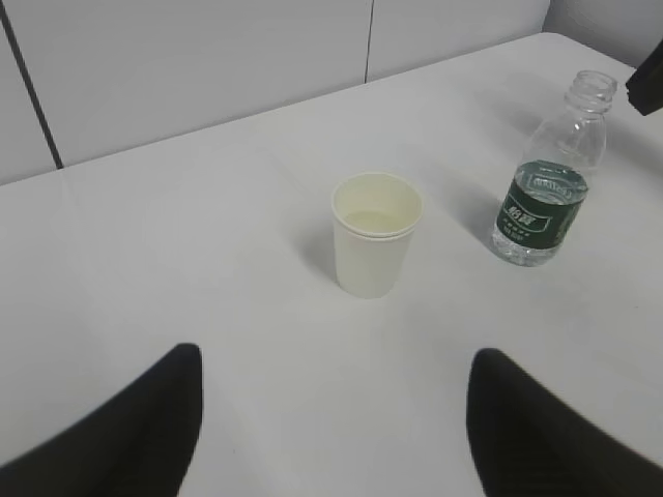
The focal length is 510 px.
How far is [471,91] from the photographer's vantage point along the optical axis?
2.336 feet

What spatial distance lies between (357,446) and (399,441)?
0.028 metres

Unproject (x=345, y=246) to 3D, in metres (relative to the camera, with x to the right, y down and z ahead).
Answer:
(0.011, 0.014, 0.398)

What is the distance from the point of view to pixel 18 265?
44.1 centimetres

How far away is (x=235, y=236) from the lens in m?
0.480

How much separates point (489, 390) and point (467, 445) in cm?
26.7

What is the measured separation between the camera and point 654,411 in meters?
0.367

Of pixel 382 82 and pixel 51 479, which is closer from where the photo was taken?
pixel 51 479

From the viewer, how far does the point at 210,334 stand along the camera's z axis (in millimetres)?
398

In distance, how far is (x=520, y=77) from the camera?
751mm

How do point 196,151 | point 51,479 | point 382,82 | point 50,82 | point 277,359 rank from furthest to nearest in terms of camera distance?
point 382,82, point 196,151, point 50,82, point 277,359, point 51,479

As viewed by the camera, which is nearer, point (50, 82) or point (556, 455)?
point (556, 455)

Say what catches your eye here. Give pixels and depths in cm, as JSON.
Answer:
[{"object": "cup", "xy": [375, 236], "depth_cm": 37.3}, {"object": "bottle", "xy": [547, 176], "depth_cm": 41.5}]

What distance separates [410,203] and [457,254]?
0.303 ft

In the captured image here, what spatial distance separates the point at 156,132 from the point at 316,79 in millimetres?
214

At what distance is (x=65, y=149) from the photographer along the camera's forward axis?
0.535 m

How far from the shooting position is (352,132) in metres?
0.623

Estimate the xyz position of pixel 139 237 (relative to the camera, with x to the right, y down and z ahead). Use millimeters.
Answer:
(-178, 8, 474)
